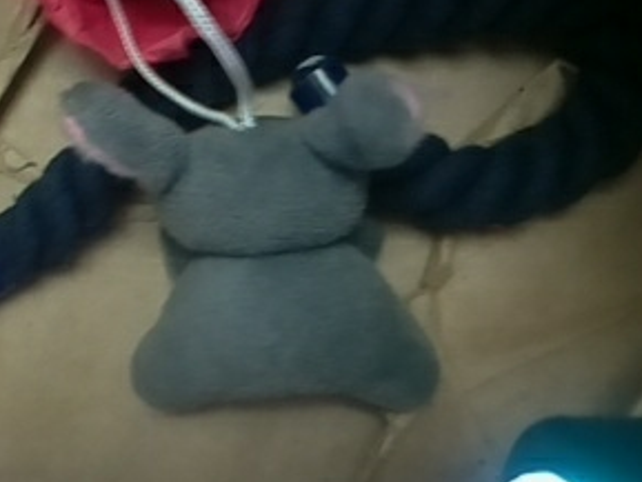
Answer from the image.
> Point to the gray animal.
<269, 260>
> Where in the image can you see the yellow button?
There isn't a yellow button in this view.
> Range to pixel <1, 127>? I need it in centimeters. Reply in plain English.
The distance from the camera to pixel <1, 127> is 15.3 cm.
